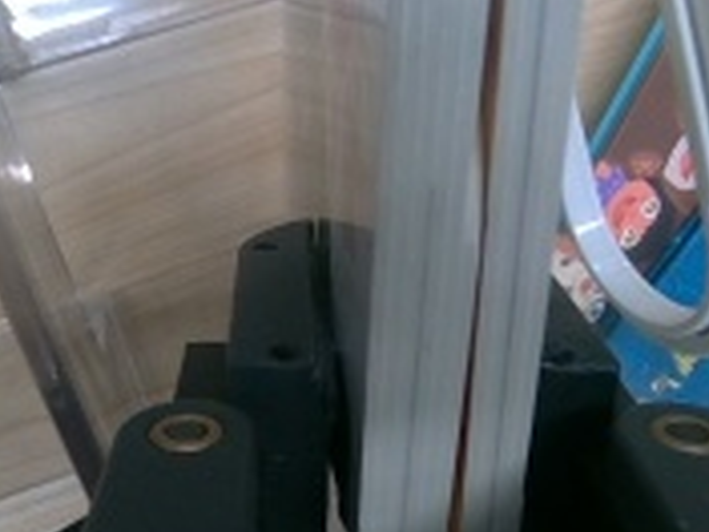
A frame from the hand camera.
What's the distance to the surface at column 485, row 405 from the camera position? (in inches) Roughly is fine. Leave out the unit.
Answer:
3
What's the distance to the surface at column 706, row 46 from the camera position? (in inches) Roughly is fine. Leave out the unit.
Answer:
4
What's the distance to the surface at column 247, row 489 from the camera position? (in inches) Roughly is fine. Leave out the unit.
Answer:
3
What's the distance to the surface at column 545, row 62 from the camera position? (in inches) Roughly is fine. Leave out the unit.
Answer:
3
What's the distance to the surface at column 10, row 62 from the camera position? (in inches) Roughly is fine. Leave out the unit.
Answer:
8
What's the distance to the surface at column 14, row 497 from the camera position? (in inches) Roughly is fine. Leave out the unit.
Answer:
8
